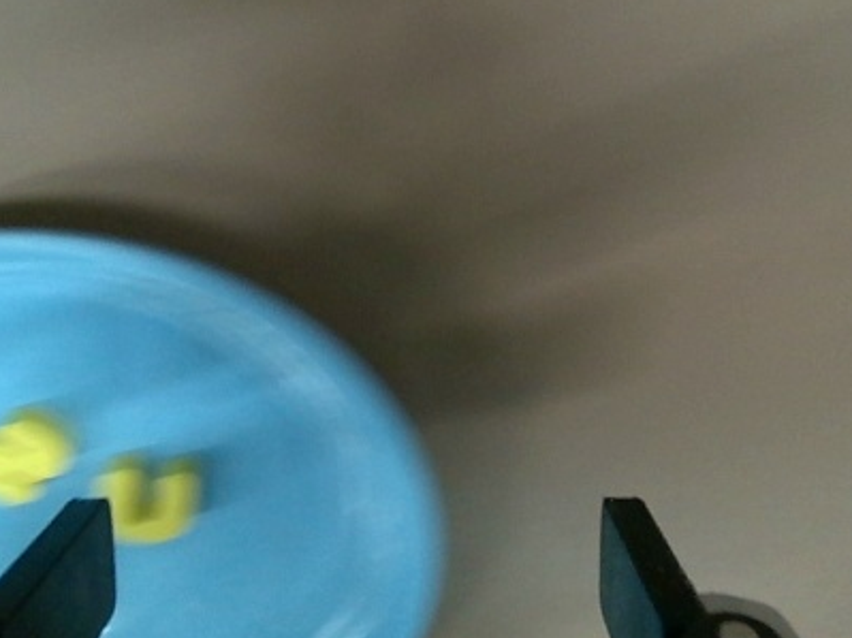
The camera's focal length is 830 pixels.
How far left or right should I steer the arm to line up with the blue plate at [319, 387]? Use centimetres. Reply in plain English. The off-center distance of the blue plate at [319, 387] from the gripper centerline is 1.3 centimetres to the left.
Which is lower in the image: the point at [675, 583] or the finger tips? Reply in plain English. In the image, the point at [675, 583] appears lower than the finger tips.
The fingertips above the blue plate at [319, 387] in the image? No.
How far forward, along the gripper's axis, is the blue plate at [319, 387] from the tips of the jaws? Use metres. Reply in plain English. Projected onto the approach axis, the distance from the fingertips to the blue plate at [319, 387] comes to 0.045 metres.
